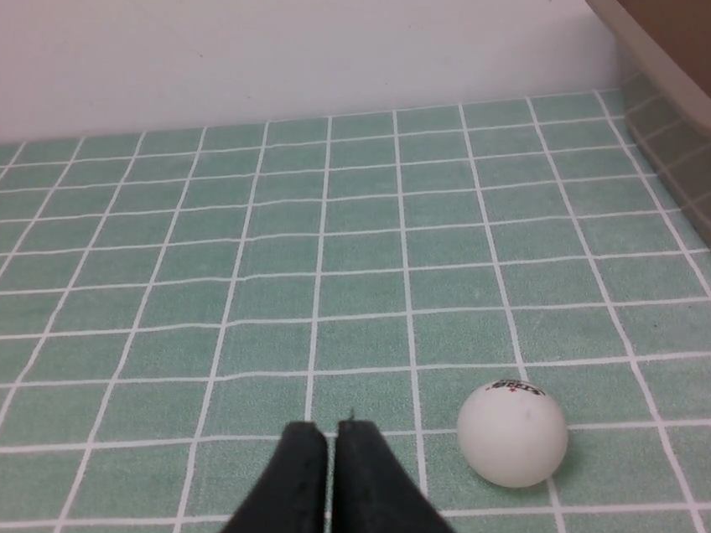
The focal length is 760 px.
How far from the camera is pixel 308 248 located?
0.415 m

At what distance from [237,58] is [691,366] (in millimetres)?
350

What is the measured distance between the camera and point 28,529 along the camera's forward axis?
27.5 cm

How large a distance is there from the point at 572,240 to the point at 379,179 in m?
0.124

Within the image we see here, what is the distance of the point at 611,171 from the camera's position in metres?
0.467

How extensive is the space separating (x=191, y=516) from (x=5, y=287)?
19.2cm

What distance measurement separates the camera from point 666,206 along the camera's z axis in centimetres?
43.3

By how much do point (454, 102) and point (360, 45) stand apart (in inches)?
3.19

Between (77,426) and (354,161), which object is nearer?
(77,426)

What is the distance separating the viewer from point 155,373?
0.339 metres

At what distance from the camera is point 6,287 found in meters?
0.396

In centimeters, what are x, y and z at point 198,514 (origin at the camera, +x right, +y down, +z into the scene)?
(-5.9, 9.3, 27.8)

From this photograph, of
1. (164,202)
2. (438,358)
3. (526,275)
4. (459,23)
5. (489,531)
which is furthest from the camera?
(459,23)

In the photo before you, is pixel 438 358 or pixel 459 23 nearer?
pixel 438 358

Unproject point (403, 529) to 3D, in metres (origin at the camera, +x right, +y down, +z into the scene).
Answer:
(0.005, 0.029, 0.082)

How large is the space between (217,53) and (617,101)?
10.94 inches

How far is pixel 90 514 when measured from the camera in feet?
0.915

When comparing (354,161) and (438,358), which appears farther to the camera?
(354,161)

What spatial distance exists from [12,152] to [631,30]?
1.320 ft

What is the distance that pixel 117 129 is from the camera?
0.550 metres

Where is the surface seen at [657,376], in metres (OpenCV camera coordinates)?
(0.128, 0.047, 0.329)

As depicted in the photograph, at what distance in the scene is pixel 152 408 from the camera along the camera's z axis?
32.2 cm

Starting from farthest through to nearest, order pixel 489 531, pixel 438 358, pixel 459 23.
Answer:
pixel 459 23, pixel 438 358, pixel 489 531
